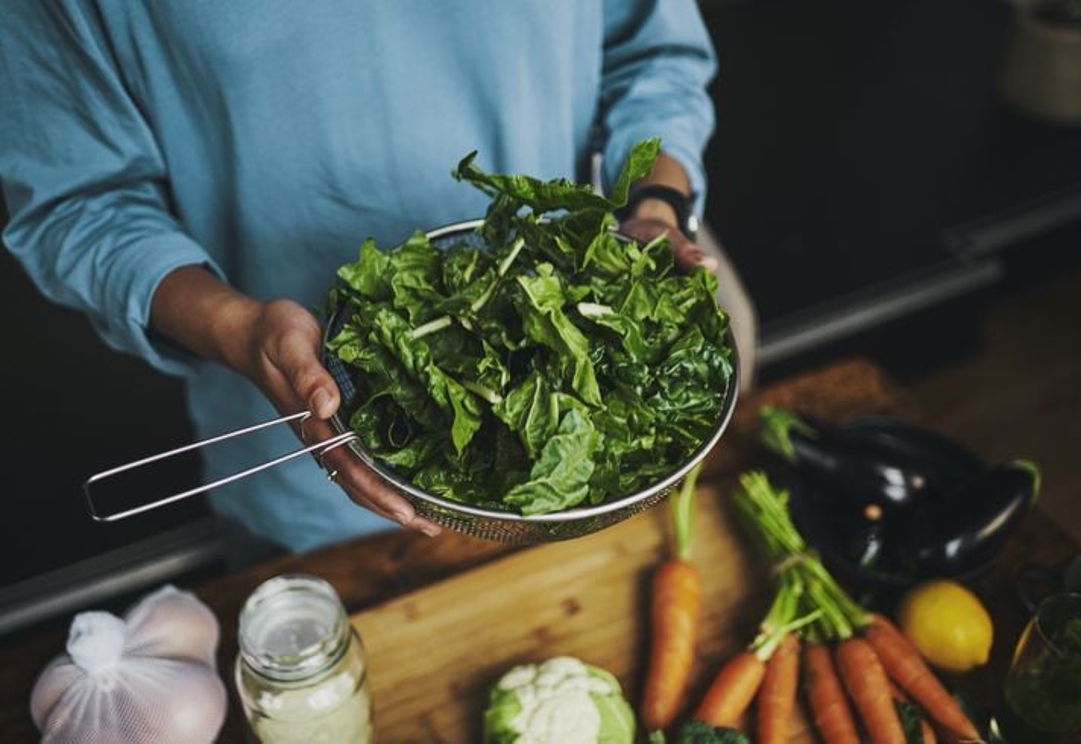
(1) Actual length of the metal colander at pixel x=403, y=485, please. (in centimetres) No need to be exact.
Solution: 35cm
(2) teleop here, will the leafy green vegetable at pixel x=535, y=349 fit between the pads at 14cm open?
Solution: no
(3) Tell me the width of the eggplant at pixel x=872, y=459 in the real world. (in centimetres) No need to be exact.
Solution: 7cm
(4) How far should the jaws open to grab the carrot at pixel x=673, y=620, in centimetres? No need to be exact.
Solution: 3cm
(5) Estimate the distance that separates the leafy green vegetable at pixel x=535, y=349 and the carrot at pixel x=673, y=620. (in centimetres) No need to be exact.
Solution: 25cm
